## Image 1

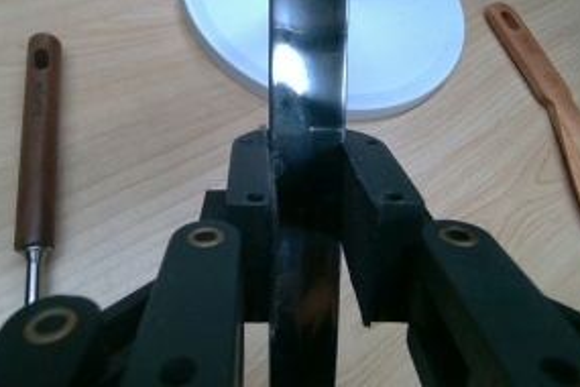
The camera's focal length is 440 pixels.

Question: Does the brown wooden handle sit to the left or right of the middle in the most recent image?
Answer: left

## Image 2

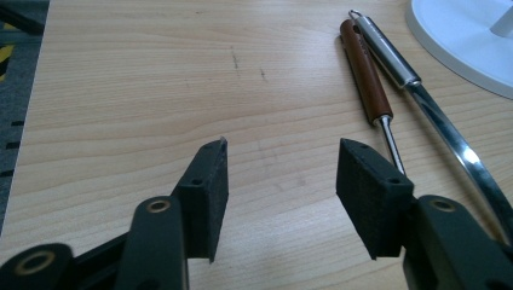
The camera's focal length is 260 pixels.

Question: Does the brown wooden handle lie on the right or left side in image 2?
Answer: right

